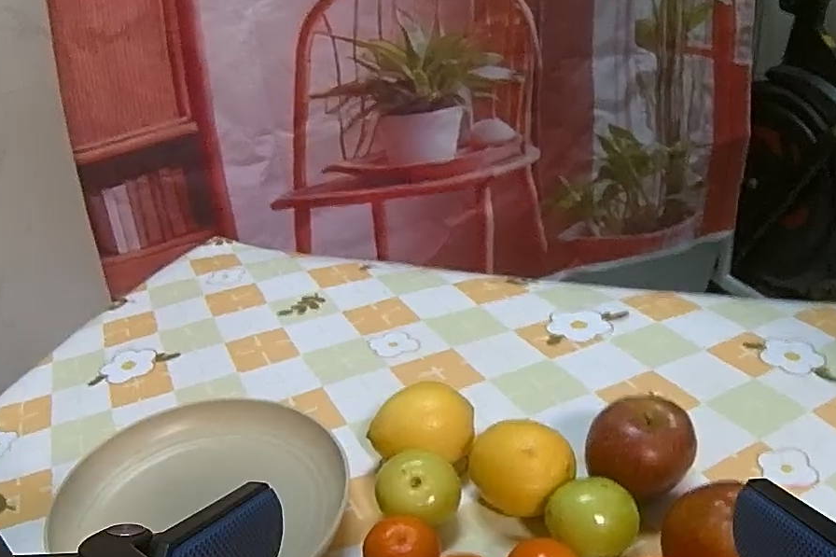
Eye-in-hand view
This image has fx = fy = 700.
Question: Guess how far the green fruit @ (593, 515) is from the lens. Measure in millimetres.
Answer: 346 mm.

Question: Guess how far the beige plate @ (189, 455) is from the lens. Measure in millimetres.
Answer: 435 mm.

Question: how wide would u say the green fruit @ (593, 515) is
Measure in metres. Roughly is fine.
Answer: 0.05 m.

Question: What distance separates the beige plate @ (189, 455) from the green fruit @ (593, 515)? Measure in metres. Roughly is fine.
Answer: 0.27 m.

